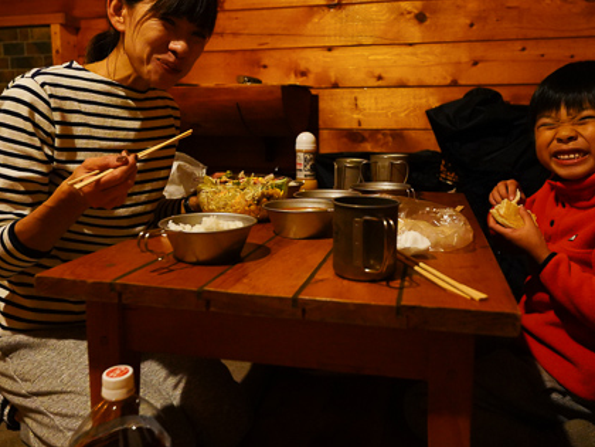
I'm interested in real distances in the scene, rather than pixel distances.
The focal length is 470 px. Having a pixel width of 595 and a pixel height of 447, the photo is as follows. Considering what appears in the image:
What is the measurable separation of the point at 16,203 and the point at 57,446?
592 mm

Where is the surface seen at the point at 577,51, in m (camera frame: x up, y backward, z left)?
(0.83, -2.12, -1.36)

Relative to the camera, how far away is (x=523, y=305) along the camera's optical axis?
52.1 inches

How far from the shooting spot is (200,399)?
47.9 inches

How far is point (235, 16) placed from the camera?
2.60 metres

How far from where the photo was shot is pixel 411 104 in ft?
7.88

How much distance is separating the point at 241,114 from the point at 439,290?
1744 millimetres

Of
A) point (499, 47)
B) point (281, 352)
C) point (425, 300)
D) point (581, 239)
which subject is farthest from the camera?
point (499, 47)

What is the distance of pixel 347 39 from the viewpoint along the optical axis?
2.43 meters

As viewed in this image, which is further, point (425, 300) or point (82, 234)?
point (82, 234)

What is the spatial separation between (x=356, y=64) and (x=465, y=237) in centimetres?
169

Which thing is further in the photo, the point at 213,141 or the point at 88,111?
the point at 213,141

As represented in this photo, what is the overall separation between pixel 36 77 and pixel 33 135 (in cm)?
18

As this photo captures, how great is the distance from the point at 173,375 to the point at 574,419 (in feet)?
3.42

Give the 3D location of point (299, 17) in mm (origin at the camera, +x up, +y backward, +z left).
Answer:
(1134, -2491, -18)

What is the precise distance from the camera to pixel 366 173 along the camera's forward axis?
6.38ft

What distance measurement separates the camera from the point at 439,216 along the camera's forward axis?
44.8 inches

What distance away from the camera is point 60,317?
1.30 m

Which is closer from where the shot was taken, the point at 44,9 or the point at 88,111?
the point at 88,111

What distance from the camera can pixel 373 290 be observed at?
73 cm

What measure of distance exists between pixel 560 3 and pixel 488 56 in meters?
0.40

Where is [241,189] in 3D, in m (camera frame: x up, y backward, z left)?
(0.10, -1.28, 0.15)

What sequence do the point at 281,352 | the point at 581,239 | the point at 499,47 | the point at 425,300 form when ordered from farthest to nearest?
the point at 499,47, the point at 581,239, the point at 281,352, the point at 425,300
